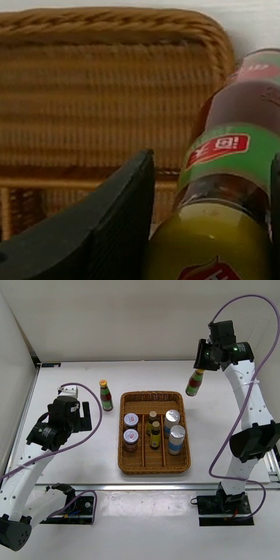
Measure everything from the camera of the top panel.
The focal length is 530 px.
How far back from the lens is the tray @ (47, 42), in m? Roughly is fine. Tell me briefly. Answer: The tray @ (47, 42) sits about 0.45 m away.
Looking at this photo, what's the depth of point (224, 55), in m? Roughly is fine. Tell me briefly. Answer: Somewhere near 0.36 m.
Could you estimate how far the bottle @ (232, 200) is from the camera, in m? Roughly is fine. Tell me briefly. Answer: Its depth is about 0.13 m.
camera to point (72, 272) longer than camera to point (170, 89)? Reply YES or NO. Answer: NO
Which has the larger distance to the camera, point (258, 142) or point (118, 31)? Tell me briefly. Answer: Point (118, 31) sits farther back.
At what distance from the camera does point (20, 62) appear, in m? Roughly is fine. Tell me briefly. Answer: The camera is 0.47 m from point (20, 62).
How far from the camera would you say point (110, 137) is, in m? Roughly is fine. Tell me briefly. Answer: Maybe 0.46 m.
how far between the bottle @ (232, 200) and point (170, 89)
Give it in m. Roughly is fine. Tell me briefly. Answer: Around 0.31 m.
